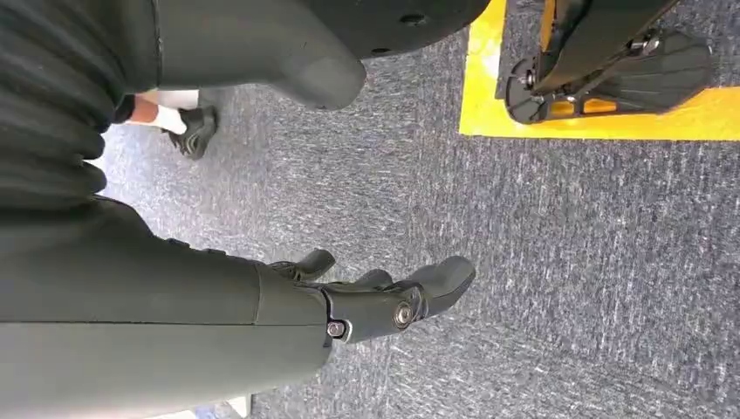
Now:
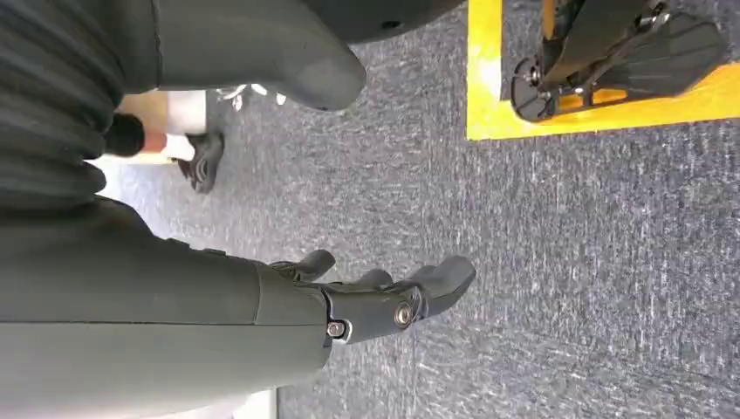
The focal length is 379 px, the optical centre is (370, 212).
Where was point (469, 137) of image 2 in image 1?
[461, 131]
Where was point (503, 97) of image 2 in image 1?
[498, 96]
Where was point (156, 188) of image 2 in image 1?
[144, 149]
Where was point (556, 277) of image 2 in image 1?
[530, 275]
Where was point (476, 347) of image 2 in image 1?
[448, 336]
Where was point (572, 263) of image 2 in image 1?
[547, 264]
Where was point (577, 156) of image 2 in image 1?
[562, 162]
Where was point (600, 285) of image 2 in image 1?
[571, 288]
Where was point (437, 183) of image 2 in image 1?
[426, 174]
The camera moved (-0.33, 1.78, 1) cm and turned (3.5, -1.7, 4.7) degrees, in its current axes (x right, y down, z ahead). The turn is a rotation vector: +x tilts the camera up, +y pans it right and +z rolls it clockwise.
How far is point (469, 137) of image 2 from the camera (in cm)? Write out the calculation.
Match in image 1: (461, 131)
Lens distortion: small
With the camera's turn undone = (461, 131) rotated by (-3.5, 1.7, -4.7) degrees = (466, 147)
Parallax in y = 147 - 137 = 10 px
Pixels from centre = 147 - 212 = -65 px
Depth = (focal length × move down - pixels from centre × move ahead) / parallax = (379 × 1.78 - (-65) × 1) / 10 = (674.62 - (-65)) / 10 = 739.62 / 10 = 74.0 cm
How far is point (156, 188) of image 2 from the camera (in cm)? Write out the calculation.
Match in image 1: (144, 149)
Lens distortion: small
With the camera's turn undone = (144, 149) rotated by (-3.5, 1.7, -4.7) degrees = (157, 191)
Parallax in y = 191 - 188 = 3 px, too small to triangulate
Depth by eye ≈ 204.1 cm
